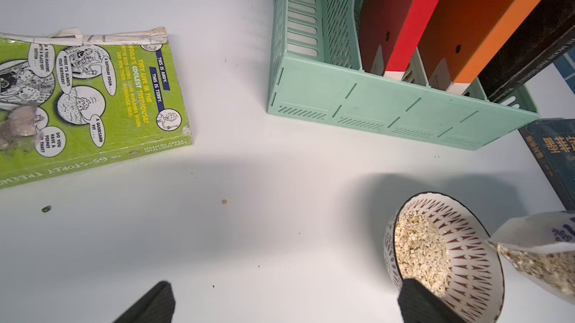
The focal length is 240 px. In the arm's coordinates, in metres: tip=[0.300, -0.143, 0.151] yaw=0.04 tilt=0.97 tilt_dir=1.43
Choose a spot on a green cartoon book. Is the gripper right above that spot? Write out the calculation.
Green cartoon book: at (66, 106)
Where the gripper would land: (246, 281)
Gap right in the picture ~ -0.173 m
Gap up in the picture ~ 0.129 m
Picture right, in the arm's axes = (cos(yaw), sin(yaw)) = (cos(0.04), sin(0.04)) = (0.999, 0.040)
Picture up, in the arm's axes = (-sin(yaw), cos(yaw)) = (-0.040, 0.999)
Move = gap right * picture right + gap up * picture up = -0.173 * (0.999, 0.040) + 0.129 * (-0.040, 0.999) = (-0.178, 0.122) m
Target = tip + move = (0.300, -0.143) + (-0.178, 0.122) = (0.122, -0.021) m
Distance to move = sqrt((-0.178)**2 + 0.122**2) = 0.216 m
Lined up (within 0.02 m)? 0.216 >= 0.02, so no
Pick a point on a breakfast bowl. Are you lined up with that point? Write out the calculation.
Breakfast bowl: at (468, 252)
Where the gripper would land: (246, 281)
Gap right in the picture ~ 0.210 m
Gap up in the picture ~ 0.025 m
Picture right, in the arm's axes = (cos(yaw), sin(yaw)) = (cos(0.04), sin(0.04)) = (0.999, 0.040)
Picture up, in the arm's axes = (-sin(yaw), cos(yaw)) = (-0.040, 0.999)
Move = gap right * picture right + gap up * picture up = 0.210 * (0.999, 0.040) + 0.025 * (-0.040, 0.999) = (0.209, 0.033) m
Target = tip + move = (0.300, -0.143) + (0.209, 0.033) = (0.509, -0.110) m
Distance to move = sqrt(0.209**2 + 0.033**2) = 0.212 m
Lined up (within 0.02 m)? 0.212 >= 0.02, so no
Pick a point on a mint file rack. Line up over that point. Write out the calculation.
Mint file rack: at (376, 106)
Where the gripper would land: (246, 281)
Gap right in the picture ~ 0.130 m
Gap up in the picture ~ 0.169 m
Picture right, in the arm's axes = (cos(yaw), sin(yaw)) = (cos(0.04), sin(0.04)) = (0.999, 0.040)
Picture up, in the arm's axes = (-sin(yaw), cos(yaw)) = (-0.040, 0.999)
Move = gap right * picture right + gap up * picture up = 0.130 * (0.999, 0.040) + 0.169 * (-0.040, 0.999) = (0.123, 0.174) m
Target = tip + move = (0.300, -0.143) + (0.123, 0.174) = (0.423, 0.031) m
Distance to move = sqrt(0.123**2 + 0.174**2) = 0.213 m
Lined up already (within 0.02 m)? 0.213 >= 0.02, so no
